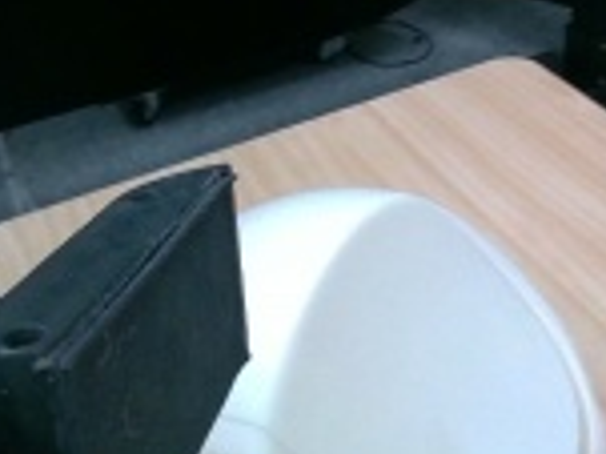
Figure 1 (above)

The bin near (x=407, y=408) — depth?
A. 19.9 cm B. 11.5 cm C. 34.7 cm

A

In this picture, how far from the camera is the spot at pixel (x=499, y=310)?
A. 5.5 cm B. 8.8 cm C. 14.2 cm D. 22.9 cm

D

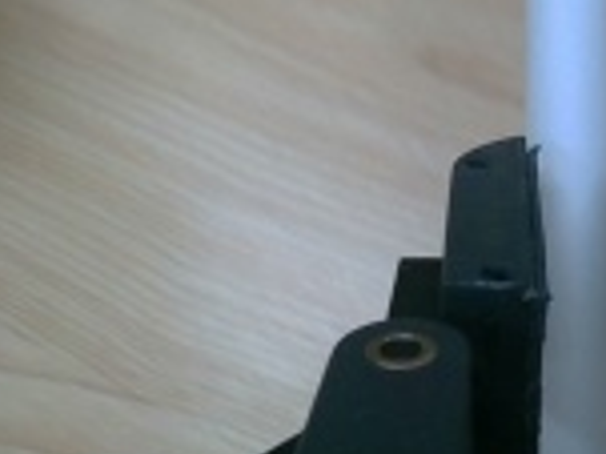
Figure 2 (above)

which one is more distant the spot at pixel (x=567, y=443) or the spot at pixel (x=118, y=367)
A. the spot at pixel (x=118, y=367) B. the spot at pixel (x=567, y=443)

A

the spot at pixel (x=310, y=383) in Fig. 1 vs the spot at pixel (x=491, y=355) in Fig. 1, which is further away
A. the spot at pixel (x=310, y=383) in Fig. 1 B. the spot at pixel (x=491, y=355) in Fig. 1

B

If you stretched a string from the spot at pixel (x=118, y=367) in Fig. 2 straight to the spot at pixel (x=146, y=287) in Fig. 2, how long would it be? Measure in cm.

1.7 cm

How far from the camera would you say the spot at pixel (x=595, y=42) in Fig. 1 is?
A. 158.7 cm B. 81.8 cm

A

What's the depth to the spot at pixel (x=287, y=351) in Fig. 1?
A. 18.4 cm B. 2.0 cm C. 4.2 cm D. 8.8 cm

A

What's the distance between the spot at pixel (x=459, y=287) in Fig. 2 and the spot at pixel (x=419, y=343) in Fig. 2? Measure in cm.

0.6 cm

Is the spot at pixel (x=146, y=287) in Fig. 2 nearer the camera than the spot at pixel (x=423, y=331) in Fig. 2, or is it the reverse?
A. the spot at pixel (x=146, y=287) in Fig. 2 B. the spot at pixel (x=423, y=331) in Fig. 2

B

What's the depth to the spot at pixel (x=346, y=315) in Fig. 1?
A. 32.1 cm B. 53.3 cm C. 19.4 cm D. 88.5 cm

C

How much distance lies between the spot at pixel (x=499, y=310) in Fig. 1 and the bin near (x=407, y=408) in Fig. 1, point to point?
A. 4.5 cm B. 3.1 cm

A

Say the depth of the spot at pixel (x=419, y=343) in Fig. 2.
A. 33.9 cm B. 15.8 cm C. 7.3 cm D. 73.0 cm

C

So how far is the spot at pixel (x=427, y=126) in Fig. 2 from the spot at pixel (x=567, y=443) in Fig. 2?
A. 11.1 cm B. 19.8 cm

A

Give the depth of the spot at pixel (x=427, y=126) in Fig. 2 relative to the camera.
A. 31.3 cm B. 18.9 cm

B

